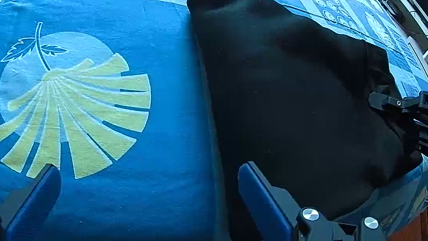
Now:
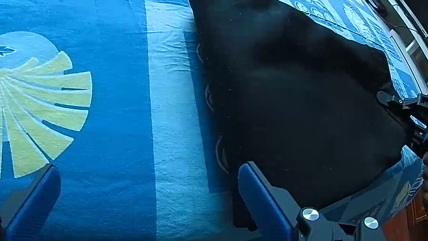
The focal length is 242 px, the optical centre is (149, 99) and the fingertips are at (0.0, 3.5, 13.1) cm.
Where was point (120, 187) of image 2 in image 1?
[182, 186]
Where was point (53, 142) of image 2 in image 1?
[116, 142]
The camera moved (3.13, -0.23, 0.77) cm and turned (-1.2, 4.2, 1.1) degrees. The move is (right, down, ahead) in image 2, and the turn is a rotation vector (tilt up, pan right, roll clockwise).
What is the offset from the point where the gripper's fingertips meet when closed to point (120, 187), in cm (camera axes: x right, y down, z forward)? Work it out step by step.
Match in image 1: (182, 186)
Lens distortion: too large to triangulate
Depth ≈ 15.1 cm
Right of the camera ≈ -1.9 cm
Down from the camera ≈ 5.8 cm
From the fingertips = (right, down, depth) - fingertips = (-1.9, 5.8, 15.1) - (0.0, 3.5, 13.1) = (-1.9, 2.3, 2.0) cm
Between the fingers? no
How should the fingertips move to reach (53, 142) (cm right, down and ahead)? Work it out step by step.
Match in image 1: (116, 142)
Lens distortion: too large to triangulate
Depth ≈ 15.6 cm
Right of the camera ≈ -6.6 cm
Down from the camera ≈ 2.9 cm
From the fingertips = (right, down, depth) - fingertips = (-6.6, 2.9, 15.6) - (0.0, 3.5, 13.1) = (-6.6, -0.6, 2.5) cm
Between the fingers? no
